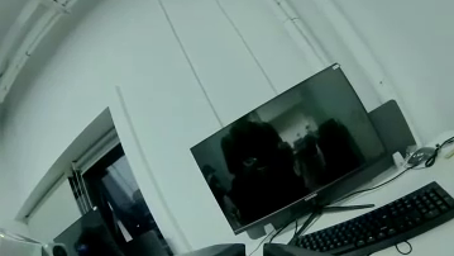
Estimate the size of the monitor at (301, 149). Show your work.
True size ≈ 63.2 cm
Edges: (215, 199), (366, 112)
Size in pixels = √((366 − 215)² + (199 − 112)²) = 174 px
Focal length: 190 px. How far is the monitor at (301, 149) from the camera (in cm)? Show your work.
Depth = focal length × true size ÷ size in pixels = 190 × 63.2 ÷ 174 = 69.0 cm
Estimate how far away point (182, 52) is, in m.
0.972
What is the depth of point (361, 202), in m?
0.617
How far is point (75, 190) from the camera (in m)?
1.285
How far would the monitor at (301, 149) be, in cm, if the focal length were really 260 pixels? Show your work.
Depth = focal length × true size ÷ size in pixels = 260 × 63.2 ÷ 174 = 94.4 cm
